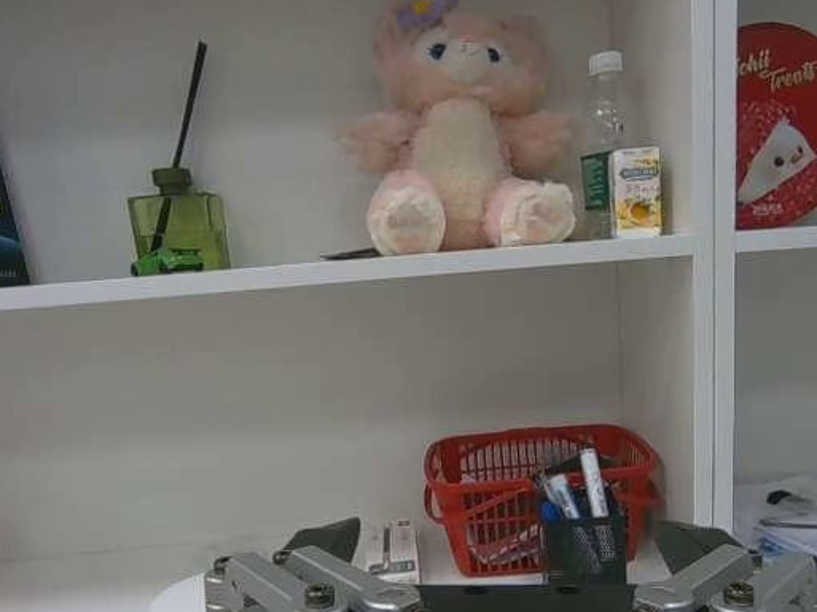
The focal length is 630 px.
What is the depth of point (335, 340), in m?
0.77
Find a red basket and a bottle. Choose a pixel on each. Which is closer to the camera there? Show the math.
Red basket: pixel (481, 490), depth ≈ 61.7 cm
Bottle: pixel (177, 222), depth ≈ 69.6 cm
Comparison: 61.7 < 69.6
Answer: red basket
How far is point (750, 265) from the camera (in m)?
0.78
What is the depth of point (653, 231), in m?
0.57
